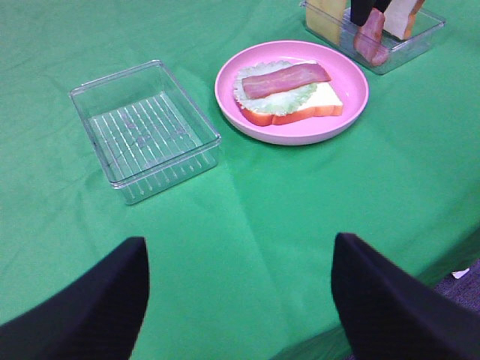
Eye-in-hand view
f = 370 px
Can you estimate how long the bacon strip at (290, 78) is, in inches? Round it. Number only.
Answer: 5
Let's figure out how wide the sandwich at (275, 93) is. (in inches) Round it. Number only.
Answer: 5
Based on this photo, what's the distance between the bacon strip at (290, 78) and the plate at (349, 82), in inches? Round it. Number only.
Answer: 3
